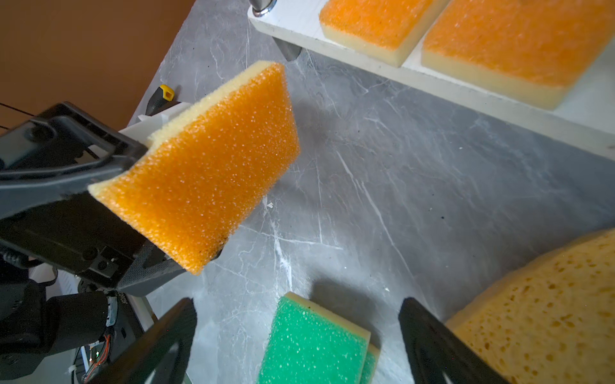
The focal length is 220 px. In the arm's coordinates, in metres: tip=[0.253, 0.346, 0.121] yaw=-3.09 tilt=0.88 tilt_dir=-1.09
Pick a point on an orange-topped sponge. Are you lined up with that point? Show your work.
Orange-topped sponge: at (216, 157)
Spot straight below the gripper: (353, 283)
Error right in the image ≈ -0.037 m
Error up in the image ≈ 0.066 m
Image right, in the arm's axes = (cos(yaw), sin(yaw)) = (cos(-3.09), sin(-3.09)) = (-0.999, -0.052)
Image up, in the arm's axes = (-sin(yaw), cos(yaw)) = (0.052, -0.999)
Move = error right · image right + error up · image up = -0.037 · (-0.999, -0.052) + 0.066 · (0.052, -0.999) = (0.040, -0.064) m
New position = tip + move = (0.253, 0.346) + (0.040, -0.064) = (0.293, 0.282) m
Length of the move = √(0.040² + (-0.064)²) = 0.075 m
Lined up (within 0.02 m)? 0.075 ≥ 0.02, so no
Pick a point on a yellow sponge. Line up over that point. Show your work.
Yellow sponge: at (537, 325)
Spot straight below the gripper: (353, 283)
Error right in the image ≈ 0.101 m
Error up in the image ≈ -0.013 m
Image right, in the arm's axes = (cos(yaw), sin(yaw)) = (cos(-3.09), sin(-3.09)) = (-0.999, -0.052)
Image up, in the arm's axes = (-sin(yaw), cos(yaw)) = (0.052, -0.999)
Move = error right · image right + error up · image up = 0.101 · (-0.999, -0.052) + (-0.013) · (0.052, -0.999) = (-0.102, 0.008) m
New position = tip + move = (0.253, 0.346) + (-0.102, 0.008) = (0.151, 0.354) m
Length of the move = √((-0.102)² + 0.008²) = 0.102 m
Lined up before the move (within 0.02 m)? 0.102 ≥ 0.02, so no
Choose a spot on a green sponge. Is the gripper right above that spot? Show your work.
Green sponge: at (317, 348)
Spot straight below the gripper: (353, 283)
Error right in the image ≈ -0.018 m
Error up in the image ≈ -0.035 m
Image right, in the arm's axes = (cos(yaw), sin(yaw)) = (cos(-3.09), sin(-3.09)) = (-0.999, -0.052)
Image up, in the arm's axes = (-sin(yaw), cos(yaw)) = (0.052, -0.999)
Move = error right · image right + error up · image up = -0.018 · (-0.999, -0.052) + (-0.035) · (0.052, -0.999) = (0.016, 0.036) m
New position = tip + move = (0.253, 0.346) + (0.016, 0.036) = (0.269, 0.382) m
Length of the move = √(0.016² + 0.036²) = 0.039 m
Lined up (within 0.02 m)? 0.039 ≥ 0.02, so no
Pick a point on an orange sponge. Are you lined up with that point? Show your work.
Orange sponge: at (381, 28)
Spot straight below the gripper: (353, 283)
Error right in the image ≈ 0.050 m
Error up in the image ≈ 0.148 m
Image right, in the arm's axes = (cos(yaw), sin(yaw)) = (cos(-3.09), sin(-3.09)) = (-0.999, -0.052)
Image up, in the arm's axes = (-sin(yaw), cos(yaw)) = (0.052, -0.999)
Move = error right · image right + error up · image up = 0.050 · (-0.999, -0.052) + 0.148 · (0.052, -0.999) = (-0.042, -0.150) m
New position = tip + move = (0.253, 0.346) + (-0.042, -0.150) = (0.211, 0.196) m
Length of the move = √((-0.042)² + (-0.150)²) = 0.156 m
Lined up (within 0.02 m)? 0.156 ≥ 0.02, so no
